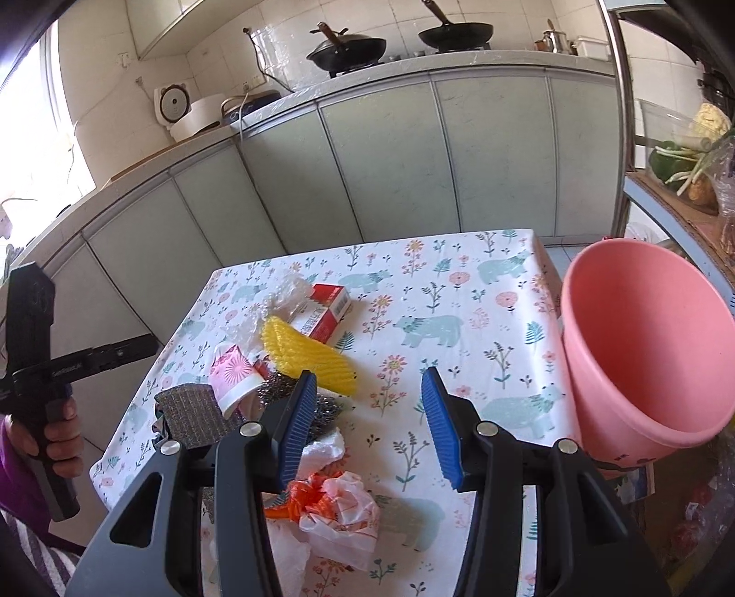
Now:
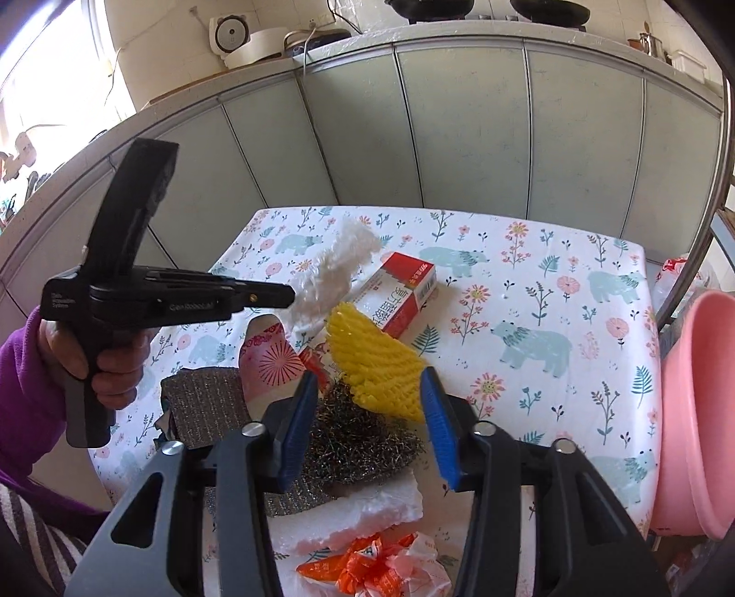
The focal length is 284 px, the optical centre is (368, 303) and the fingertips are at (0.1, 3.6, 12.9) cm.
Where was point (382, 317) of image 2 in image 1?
[307, 329]
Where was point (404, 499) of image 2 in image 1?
[328, 442]
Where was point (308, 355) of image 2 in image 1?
[258, 364]
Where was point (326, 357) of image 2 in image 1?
[271, 363]
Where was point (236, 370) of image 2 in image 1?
[209, 385]
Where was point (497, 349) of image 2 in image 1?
[399, 337]
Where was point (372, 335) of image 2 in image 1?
[304, 343]
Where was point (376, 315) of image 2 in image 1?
[303, 328]
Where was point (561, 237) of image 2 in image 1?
[452, 243]
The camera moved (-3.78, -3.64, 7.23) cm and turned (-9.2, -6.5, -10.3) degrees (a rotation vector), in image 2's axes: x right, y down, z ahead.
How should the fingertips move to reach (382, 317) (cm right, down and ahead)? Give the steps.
Match in image 1: (307, 329)
Lens distortion: small
With the camera's turn undone = (307, 329) rotated by (9.2, 6.5, 10.3) degrees = (340, 275)
Shift in x = 340 - 382 = -42 px
Pixels from centre = 340 - 368 = -28 px
Depth = (focal length * move right - pixels from centre * move ahead) / shift = (284 * (-3.78) - (-28) * 7.23) / (-42) = (-1073.52 - (-202.44)) / (-42) = -871.08 / (-42) = 20.7 cm
Right of the camera = (x - centre x) * depth / focal length = (382 - 368) * 20.7 / 284 = 1.0 cm
Down from the camera = (y - centre y) * depth / focal length = (317 - 303) * 20.7 / 284 = 1.0 cm
Offset = (right, down, depth) - fingertips = (1.0, 1.0, 20.7) - (0.1, 3.6, 12.9) = (0.9, -2.6, 7.8) cm
Between the fingers? no
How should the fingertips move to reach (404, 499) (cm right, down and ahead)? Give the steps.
Match in image 1: (328, 442)
Lens distortion: too large to triangulate
Depth ≈ 11.4 cm
Right of the camera ≈ 1.8 cm
Down from the camera ≈ 9.6 cm
Offset = (right, down, depth) - fingertips = (1.8, 9.6, 11.4) - (0.1, 3.6, 12.9) = (1.7, 6.0, -1.5) cm
Between the fingers? no
